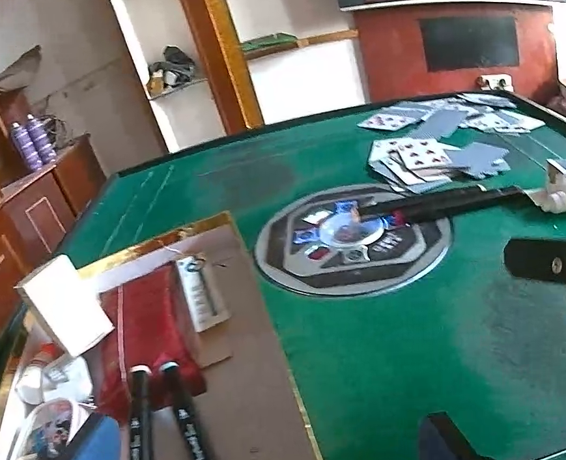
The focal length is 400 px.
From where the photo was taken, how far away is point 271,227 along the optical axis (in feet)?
1.41

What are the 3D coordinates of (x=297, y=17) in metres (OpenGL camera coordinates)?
(0.068, 0.907, -1.526)

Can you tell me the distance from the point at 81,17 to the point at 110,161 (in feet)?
2.35

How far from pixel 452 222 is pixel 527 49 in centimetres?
185.1

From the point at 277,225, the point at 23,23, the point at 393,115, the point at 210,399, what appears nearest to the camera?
the point at 210,399

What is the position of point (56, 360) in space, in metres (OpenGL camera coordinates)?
(-0.193, -0.104, -0.289)

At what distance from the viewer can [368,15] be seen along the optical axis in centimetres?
150.9

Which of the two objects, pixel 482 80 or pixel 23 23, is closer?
pixel 23 23

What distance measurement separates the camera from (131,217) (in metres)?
0.57

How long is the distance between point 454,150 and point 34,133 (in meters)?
1.49

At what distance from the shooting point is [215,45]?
4.856ft

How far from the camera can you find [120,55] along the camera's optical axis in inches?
60.49

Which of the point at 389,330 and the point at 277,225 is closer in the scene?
the point at 389,330

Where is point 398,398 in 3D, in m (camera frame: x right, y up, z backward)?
(0.072, -0.100, -0.221)

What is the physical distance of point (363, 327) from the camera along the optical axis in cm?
27.9

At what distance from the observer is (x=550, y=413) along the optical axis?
0.18 metres

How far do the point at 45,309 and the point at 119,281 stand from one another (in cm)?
11.6

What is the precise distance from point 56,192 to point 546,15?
7.782ft

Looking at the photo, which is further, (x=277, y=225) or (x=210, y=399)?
(x=277, y=225)

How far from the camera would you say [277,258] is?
37.7cm

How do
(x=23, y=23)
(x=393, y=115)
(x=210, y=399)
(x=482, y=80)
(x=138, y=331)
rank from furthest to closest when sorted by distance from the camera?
(x=482, y=80), (x=23, y=23), (x=393, y=115), (x=138, y=331), (x=210, y=399)

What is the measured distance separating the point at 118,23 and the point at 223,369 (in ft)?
4.82

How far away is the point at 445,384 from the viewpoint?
0.722 ft
